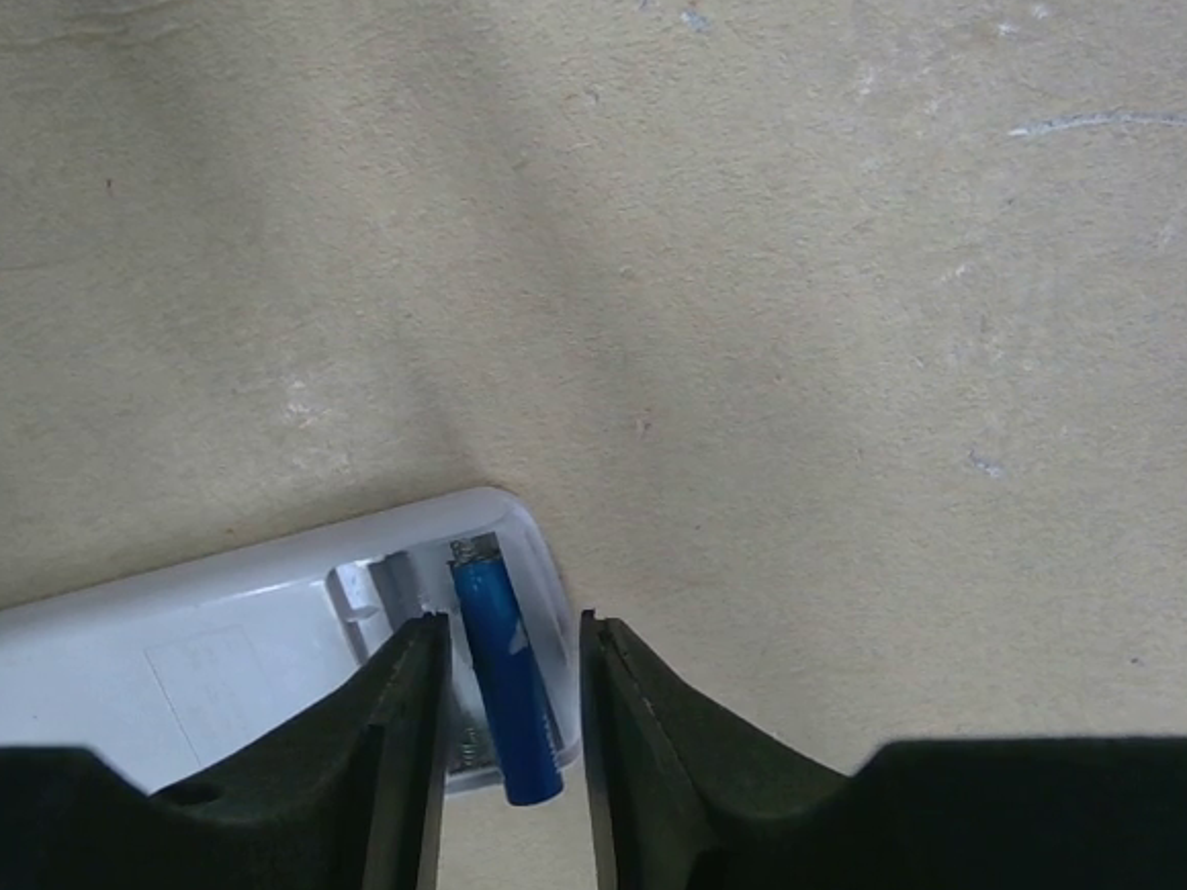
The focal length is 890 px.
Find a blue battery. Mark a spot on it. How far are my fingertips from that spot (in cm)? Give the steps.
Where the fingertips would meet: at (516, 612), depth ≈ 14.8 cm
Blue battery: at (508, 676), depth ≈ 14.8 cm
Forward = object depth − fingertip depth = 14.8 − 14.8 = 0.0 cm
Right of the fingertips ≈ -0.1 cm
Down from the fingertips ≈ 1.1 cm
Straight-line distance = √(forward² + right² + down²) = √(0.0² + (-0.1)² + 1.1²) = 1.1 cm
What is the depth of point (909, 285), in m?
0.146
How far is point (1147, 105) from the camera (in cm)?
13.6
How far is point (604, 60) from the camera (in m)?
0.134
